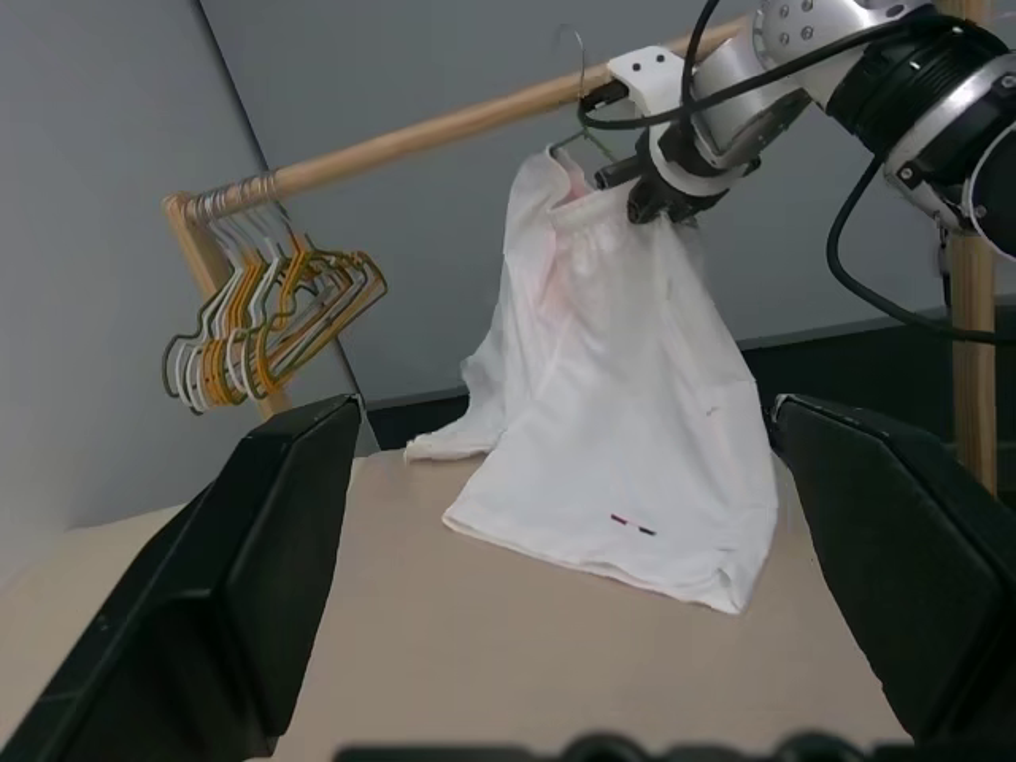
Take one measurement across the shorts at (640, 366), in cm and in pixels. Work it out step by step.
Actual size ~ 27.1 cm
Edge pixels: (561, 564), (695, 231)
Size in the image = sqrt((695 - 561)**2 + (564 - 231)**2) = 359 px
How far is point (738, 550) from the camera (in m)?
0.38
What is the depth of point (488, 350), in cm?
62.9
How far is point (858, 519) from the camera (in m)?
0.08
